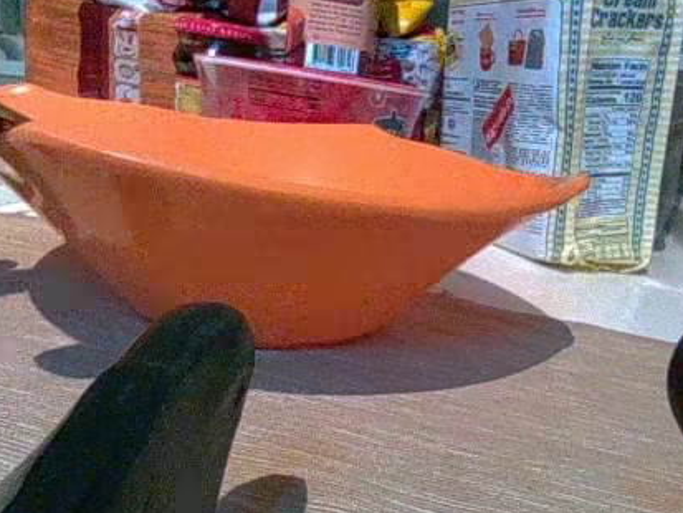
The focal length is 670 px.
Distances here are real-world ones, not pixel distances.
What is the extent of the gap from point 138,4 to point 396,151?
31.0 cm

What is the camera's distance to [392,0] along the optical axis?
17.83 inches

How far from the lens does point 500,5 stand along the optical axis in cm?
36.8

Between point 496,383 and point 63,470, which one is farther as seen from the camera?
point 496,383

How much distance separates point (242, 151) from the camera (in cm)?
29.5

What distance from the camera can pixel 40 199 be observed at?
0.558 ft

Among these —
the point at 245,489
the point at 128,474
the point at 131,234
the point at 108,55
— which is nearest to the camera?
the point at 128,474

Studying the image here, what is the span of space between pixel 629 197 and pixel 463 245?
0.23m

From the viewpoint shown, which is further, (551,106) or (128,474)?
(551,106)

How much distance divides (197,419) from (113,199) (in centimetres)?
8.1

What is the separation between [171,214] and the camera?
146mm

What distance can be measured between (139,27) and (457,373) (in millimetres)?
402

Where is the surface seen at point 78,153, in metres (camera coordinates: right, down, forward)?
(-0.052, -0.020, 0.141)

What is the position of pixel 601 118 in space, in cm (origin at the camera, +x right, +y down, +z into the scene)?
(13.6, -7.2, 34.2)

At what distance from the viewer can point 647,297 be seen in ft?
1.04

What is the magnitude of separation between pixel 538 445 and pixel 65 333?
0.440 feet

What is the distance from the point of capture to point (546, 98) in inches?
13.35

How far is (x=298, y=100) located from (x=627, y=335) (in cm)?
18.7

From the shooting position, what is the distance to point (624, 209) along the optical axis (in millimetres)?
359

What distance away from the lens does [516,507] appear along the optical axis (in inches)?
5.21

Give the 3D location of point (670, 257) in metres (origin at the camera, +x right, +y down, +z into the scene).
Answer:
(0.213, 0.000, 0.411)

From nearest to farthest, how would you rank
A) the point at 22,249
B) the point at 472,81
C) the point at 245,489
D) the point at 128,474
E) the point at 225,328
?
the point at 128,474 → the point at 225,328 → the point at 245,489 → the point at 22,249 → the point at 472,81

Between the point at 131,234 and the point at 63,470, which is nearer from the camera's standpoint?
the point at 63,470
